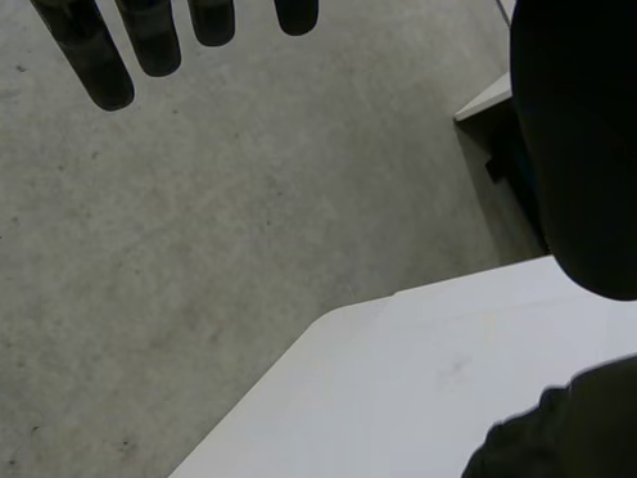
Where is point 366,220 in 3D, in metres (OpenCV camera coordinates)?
(0.107, -0.043, 1.135)

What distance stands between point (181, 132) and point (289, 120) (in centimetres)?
26.0

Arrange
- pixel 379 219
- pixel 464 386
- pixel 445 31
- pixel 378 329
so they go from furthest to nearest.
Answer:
pixel 445 31, pixel 379 219, pixel 378 329, pixel 464 386

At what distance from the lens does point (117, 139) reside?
773mm

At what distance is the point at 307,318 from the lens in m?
0.961

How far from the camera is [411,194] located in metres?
1.274

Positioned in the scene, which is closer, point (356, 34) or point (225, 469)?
point (225, 469)

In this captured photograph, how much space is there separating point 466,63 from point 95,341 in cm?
143.2

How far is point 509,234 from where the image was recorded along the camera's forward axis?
1.581 metres

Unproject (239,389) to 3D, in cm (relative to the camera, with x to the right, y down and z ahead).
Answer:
(-13.0, 24.6, 83.1)

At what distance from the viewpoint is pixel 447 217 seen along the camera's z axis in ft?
4.483

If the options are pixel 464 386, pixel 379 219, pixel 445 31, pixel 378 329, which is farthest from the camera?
pixel 445 31

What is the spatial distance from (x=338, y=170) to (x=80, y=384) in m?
0.664

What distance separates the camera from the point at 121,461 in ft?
2.236

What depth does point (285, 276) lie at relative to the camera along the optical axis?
946mm

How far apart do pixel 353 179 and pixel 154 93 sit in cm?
47.9

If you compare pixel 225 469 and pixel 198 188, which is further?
pixel 198 188

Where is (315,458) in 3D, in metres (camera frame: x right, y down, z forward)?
(-0.004, 0.241, 0.563)

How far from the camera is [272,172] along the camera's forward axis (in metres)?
0.975

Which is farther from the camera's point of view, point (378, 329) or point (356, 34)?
point (356, 34)

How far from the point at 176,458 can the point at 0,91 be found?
1.877 ft

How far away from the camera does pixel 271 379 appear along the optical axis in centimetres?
83.3

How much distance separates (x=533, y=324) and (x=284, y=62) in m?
0.744
